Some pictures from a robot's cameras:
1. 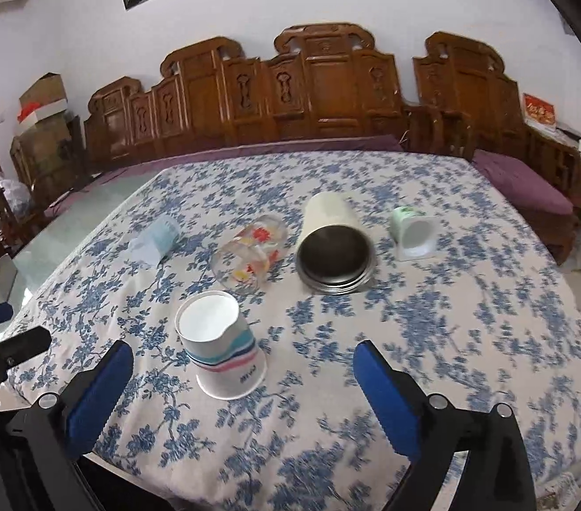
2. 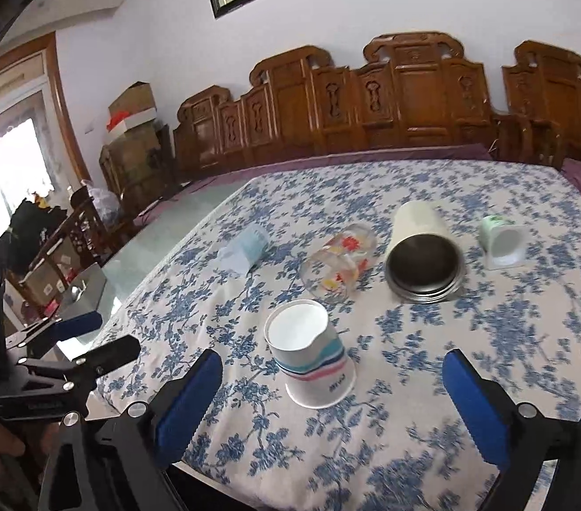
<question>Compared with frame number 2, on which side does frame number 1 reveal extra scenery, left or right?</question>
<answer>right</answer>
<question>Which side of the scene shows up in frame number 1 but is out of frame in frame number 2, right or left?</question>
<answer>right</answer>
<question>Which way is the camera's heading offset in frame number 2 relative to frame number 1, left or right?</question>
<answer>left</answer>
